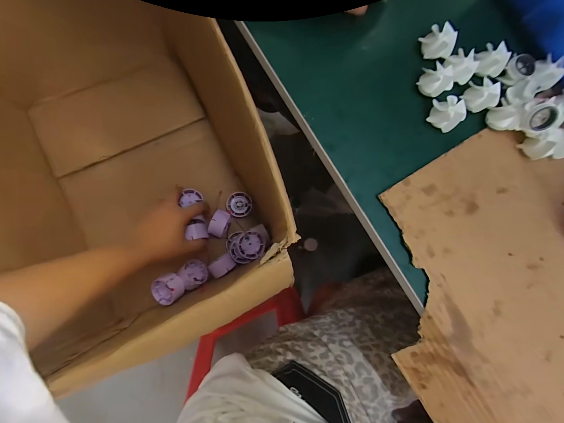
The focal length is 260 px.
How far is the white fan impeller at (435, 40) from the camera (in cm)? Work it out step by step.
Opposite edges: (417, 40), (456, 40)
Actual size ≈ 4.0 cm
Apparent size = 456 - 417 = 39 px
Depth = focal length · actual size / apparent size = 260 · 4.0 / 39 = 26.7 cm
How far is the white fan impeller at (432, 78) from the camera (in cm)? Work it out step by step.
Opposite edges: (415, 83), (453, 83)
Actual size ≈ 3.8 cm
Apparent size = 453 - 415 = 38 px
Depth = focal length · actual size / apparent size = 260 · 3.8 / 38 = 26.0 cm
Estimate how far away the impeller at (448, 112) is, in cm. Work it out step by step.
Opposite edges: (426, 117), (465, 117)
Actual size ≈ 3.9 cm
Apparent size = 465 - 426 = 39 px
Depth = focal length · actual size / apparent size = 260 · 3.9 / 39 = 26.0 cm
